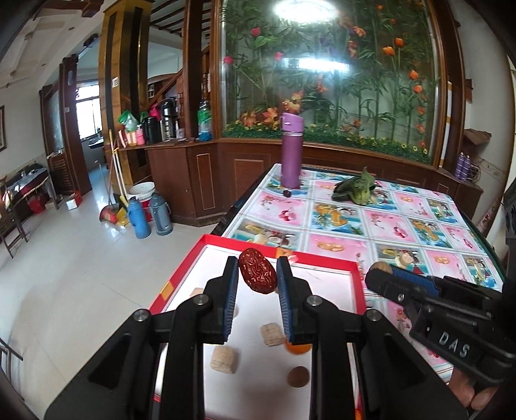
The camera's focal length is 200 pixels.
1. Is the purple bottle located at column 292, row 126 or the wrinkled red date wider in reality?
purple bottle
2. The red-rimmed white tray located at column 266, row 369 won't move. To reach it, does the purple bottle go up or down in the image?
down
3. Does moving the wrinkled red date to where the red-rimmed white tray located at column 266, row 369 is mean moving it farther from the camera or closer to the camera?
farther
4. Tell me: is the purple bottle closer to or farther from the camera than the wrinkled red date?
farther
5. Picture-wise, does getting the wrinkled red date to the red-rimmed white tray located at column 266, row 369 require moving it down or up?
down
